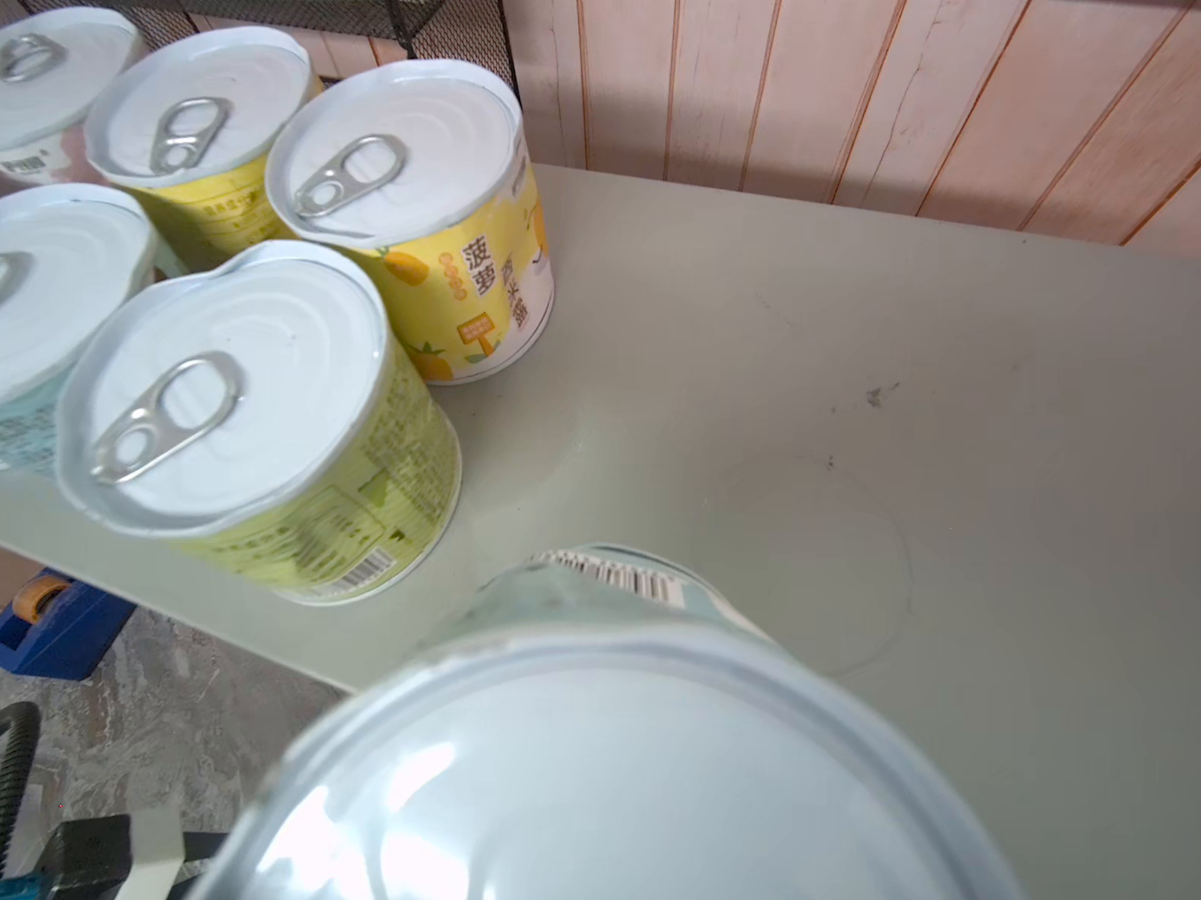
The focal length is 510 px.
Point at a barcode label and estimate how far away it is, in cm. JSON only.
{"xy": [369, 570], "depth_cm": 14.3}
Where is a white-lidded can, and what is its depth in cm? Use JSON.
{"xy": [257, 433], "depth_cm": 11.0}
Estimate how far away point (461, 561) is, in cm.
15.6
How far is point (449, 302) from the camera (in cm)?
15.2
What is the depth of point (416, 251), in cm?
13.5
